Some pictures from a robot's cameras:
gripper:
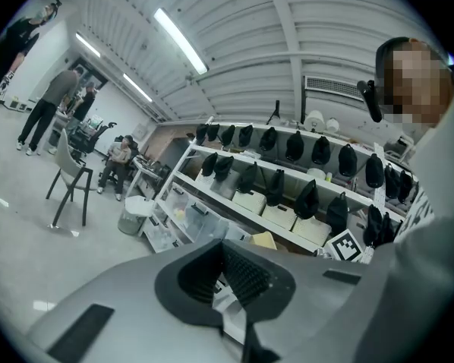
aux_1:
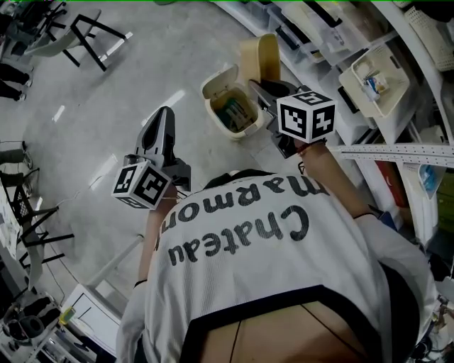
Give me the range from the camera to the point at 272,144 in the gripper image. Measured from the camera, the point at 272,144 in the gripper image is 0.96 meters away.
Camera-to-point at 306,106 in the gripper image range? From where the picture was taken, the point at 306,106 in the gripper image is about 1.24 meters away.
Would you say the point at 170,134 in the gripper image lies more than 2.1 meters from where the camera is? Yes
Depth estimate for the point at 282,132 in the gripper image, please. The distance between the lens and the point at 282,132 in the gripper image is 1.00 meters.
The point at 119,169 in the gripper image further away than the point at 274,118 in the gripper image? Yes
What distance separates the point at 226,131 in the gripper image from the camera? The depth of the point at 226,131 in the gripper image is 1.19 meters.
